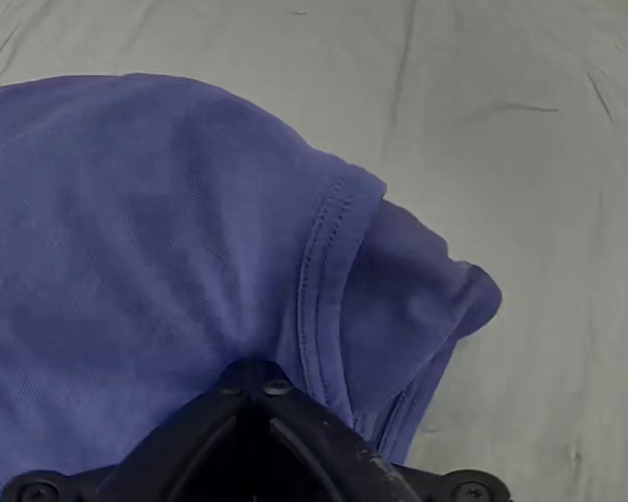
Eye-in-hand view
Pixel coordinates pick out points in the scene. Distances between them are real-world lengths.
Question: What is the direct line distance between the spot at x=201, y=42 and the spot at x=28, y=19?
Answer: 20.1 centimeters

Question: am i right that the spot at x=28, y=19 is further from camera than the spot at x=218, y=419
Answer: yes

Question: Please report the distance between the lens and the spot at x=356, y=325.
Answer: 9.8 centimeters

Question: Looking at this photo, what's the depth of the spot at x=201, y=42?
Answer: 13.4 centimeters

